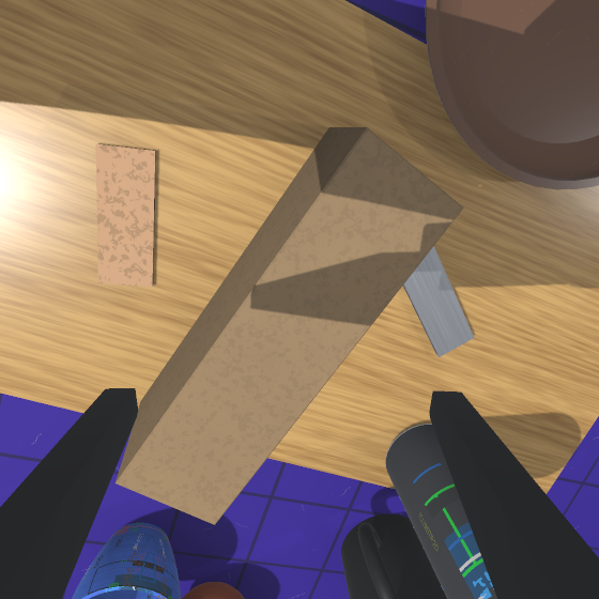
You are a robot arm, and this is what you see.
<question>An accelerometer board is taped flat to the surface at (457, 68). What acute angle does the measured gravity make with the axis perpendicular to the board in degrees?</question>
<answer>22</answer>
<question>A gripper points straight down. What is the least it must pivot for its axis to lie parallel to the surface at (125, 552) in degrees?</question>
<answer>12</answer>
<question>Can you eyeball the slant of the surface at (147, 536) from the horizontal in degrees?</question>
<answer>73</answer>
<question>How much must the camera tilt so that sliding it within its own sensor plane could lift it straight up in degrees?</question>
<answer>68</answer>
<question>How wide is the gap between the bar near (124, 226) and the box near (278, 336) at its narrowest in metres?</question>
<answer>0.031</answer>
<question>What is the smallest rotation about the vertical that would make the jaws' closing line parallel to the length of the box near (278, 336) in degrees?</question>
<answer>55</answer>
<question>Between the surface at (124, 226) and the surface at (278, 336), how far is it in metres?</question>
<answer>0.106</answer>
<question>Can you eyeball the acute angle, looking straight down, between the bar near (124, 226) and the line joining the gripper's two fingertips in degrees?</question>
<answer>84</answer>
